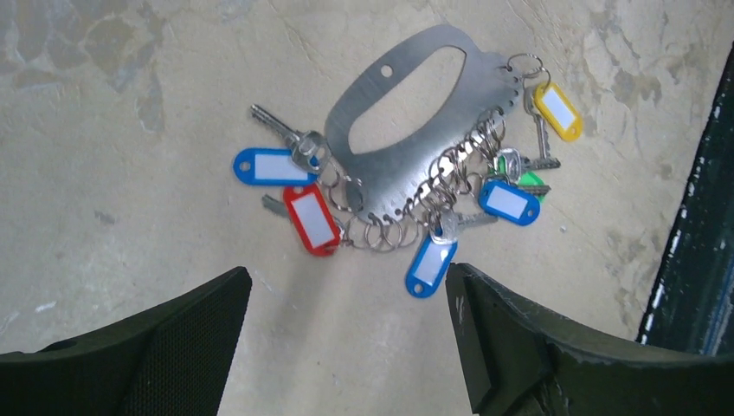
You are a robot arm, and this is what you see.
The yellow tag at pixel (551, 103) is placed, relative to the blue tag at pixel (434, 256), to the right in this shot.
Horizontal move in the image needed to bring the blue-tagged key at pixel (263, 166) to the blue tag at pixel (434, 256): right.
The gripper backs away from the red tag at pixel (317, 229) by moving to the right.
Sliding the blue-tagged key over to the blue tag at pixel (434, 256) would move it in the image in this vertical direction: down.
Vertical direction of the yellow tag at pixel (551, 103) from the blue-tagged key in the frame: up
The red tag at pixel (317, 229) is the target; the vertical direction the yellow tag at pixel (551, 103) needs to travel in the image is down.
